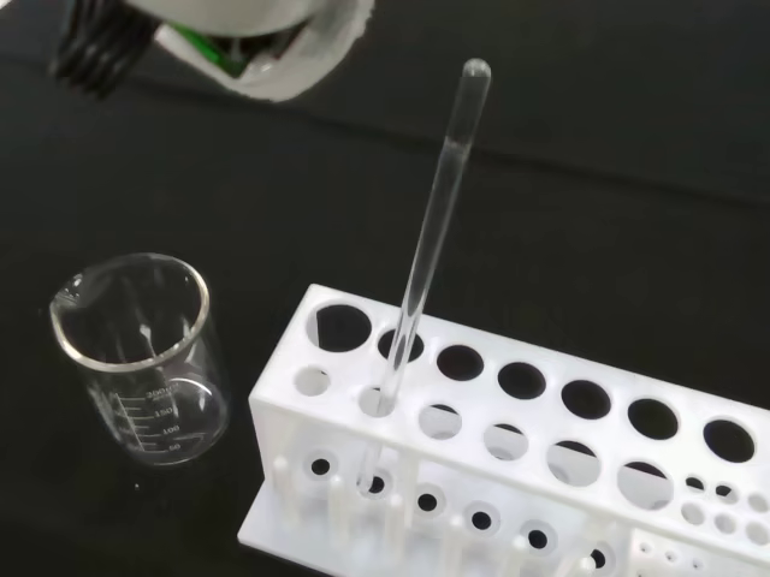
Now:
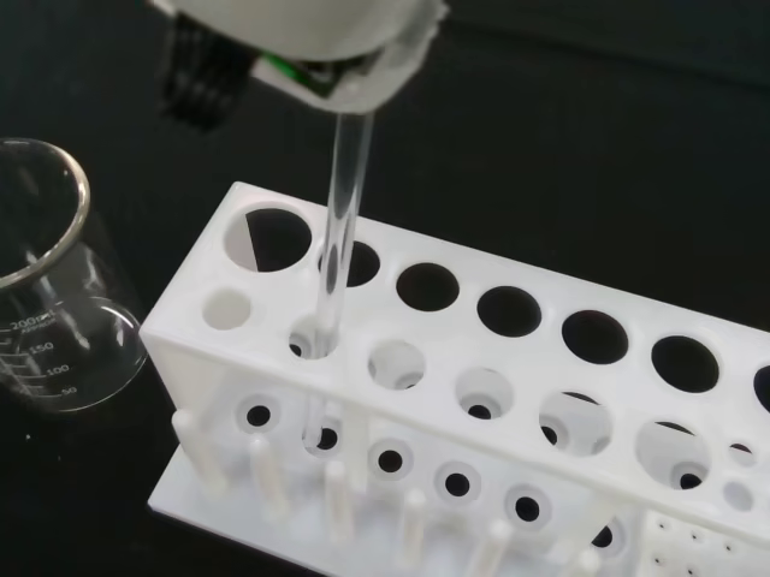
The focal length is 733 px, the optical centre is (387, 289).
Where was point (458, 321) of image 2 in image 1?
[484, 388]
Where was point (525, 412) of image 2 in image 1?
[535, 455]
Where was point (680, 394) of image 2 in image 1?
[649, 441]
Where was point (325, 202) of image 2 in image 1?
[365, 293]
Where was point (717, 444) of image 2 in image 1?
[677, 476]
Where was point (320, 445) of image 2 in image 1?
[371, 490]
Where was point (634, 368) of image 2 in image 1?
[615, 422]
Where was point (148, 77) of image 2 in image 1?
[216, 192]
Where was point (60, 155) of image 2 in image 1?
[183, 266]
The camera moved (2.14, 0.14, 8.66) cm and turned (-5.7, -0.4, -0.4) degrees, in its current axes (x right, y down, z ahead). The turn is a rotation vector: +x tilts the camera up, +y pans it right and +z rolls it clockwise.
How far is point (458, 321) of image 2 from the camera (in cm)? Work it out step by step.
In image 1: (484, 388)
Lens distortion: small
With the camera's turn undone = (484, 388) rotated by (5.7, 0.4, 0.4) degrees = (488, 315)
Disparity in x = 488 - 458 = 30 px
Pixels from centre = 488 - 387 = 101 px
Depth = (focal length · move right - pixels from centre · move ahead) / disparity = (733 · 2.14 - 101 · 8.66) / 30 = (1568.62 - 874.66) / 30 = 693.96 / 30 = 23.1 cm
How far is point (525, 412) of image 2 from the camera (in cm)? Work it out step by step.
In image 1: (535, 455)
Lens distortion: small
With the camera's turn undone = (535, 455) rotated by (5.7, 0.4, 0.4) degrees = (537, 381)
Disparity in y = 381 - 412 = -31 px
Pixels from centre = 381 - 289 = 92 px
Depth = (focal length · move down - pixels from centre · move ahead) / disparity = (733 · 0.14 - 92 · 8.66) / (-31) = (102.62 - 796.72) / (-31) = -694.1 / (-31) = 22.4 cm
